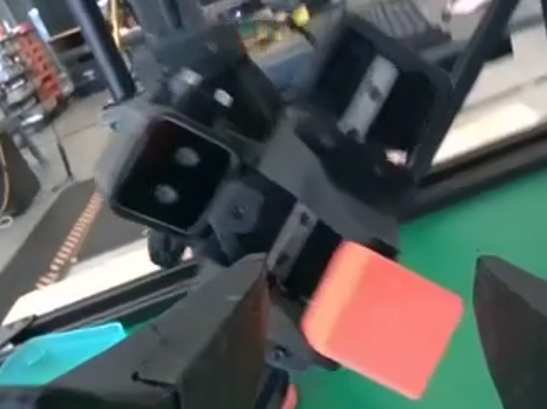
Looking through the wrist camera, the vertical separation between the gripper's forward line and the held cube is 2.4 cm down.
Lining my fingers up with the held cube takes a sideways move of 0.4 cm right.
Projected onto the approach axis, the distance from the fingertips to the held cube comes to 2.0 cm.
